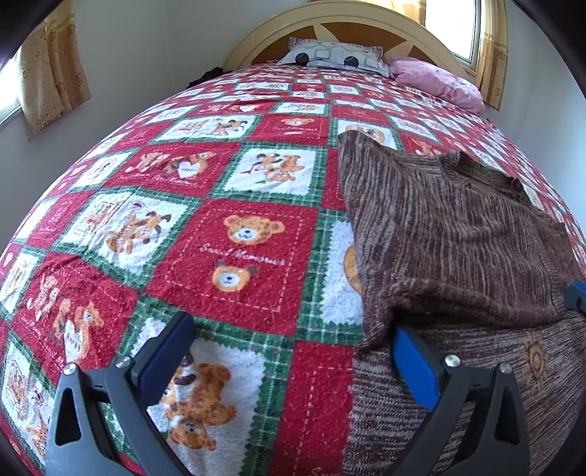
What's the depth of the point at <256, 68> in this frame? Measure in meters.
0.826 m
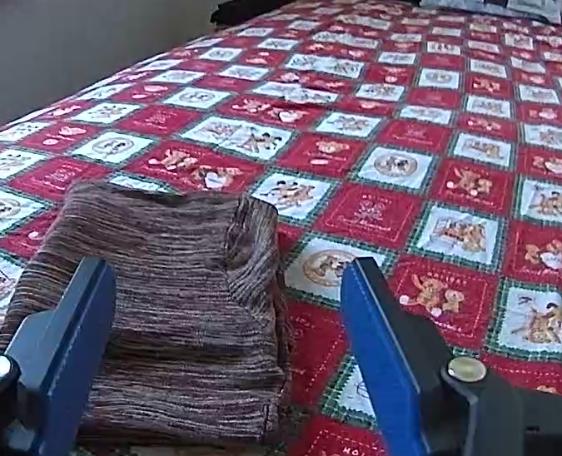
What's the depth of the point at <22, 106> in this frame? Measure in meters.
1.491 m
